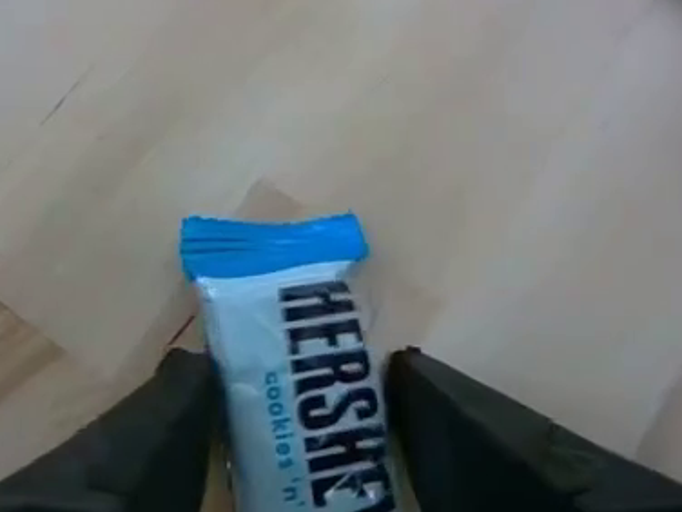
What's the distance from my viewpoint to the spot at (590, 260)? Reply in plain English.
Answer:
Approximately 0.115m.
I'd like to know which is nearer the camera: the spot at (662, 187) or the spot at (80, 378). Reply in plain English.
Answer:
It looks like the spot at (80, 378) is nearer.
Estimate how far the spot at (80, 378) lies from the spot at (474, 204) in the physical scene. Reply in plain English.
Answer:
Around 0.078m, point to point.
